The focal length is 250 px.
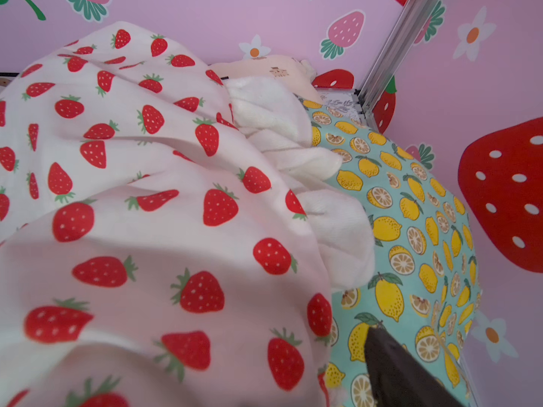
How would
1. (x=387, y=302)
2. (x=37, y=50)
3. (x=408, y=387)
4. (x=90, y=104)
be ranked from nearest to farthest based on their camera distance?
1. (x=408, y=387)
2. (x=90, y=104)
3. (x=387, y=302)
4. (x=37, y=50)

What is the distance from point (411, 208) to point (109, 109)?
239 millimetres

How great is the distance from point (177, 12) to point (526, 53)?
533 mm

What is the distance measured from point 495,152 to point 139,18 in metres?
0.61

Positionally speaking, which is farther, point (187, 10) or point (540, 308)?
point (187, 10)

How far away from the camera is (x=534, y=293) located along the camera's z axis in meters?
0.31

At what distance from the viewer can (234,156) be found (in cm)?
14.6

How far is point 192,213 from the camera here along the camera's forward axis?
10.8 cm

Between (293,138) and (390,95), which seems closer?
(293,138)

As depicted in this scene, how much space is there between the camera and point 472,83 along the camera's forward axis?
1.331 ft

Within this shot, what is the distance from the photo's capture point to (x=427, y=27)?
461 millimetres

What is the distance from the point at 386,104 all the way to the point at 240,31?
1.139 feet

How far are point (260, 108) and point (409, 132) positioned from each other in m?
0.43

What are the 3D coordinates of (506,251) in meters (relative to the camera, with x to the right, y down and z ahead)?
(0.317, 0.060, 0.345)

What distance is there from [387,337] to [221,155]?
0.373 feet

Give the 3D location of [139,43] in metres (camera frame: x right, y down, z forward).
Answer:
(-0.111, -0.125, 0.210)

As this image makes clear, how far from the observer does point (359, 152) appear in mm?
252

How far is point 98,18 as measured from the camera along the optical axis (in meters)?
0.44

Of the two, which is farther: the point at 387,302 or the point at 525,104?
the point at 525,104

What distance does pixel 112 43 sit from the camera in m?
0.21

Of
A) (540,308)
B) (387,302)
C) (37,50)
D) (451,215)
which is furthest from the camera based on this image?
(37,50)

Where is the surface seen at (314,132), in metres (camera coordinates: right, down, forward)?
(0.043, -0.066, 0.253)

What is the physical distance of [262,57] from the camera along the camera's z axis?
44.6 centimetres
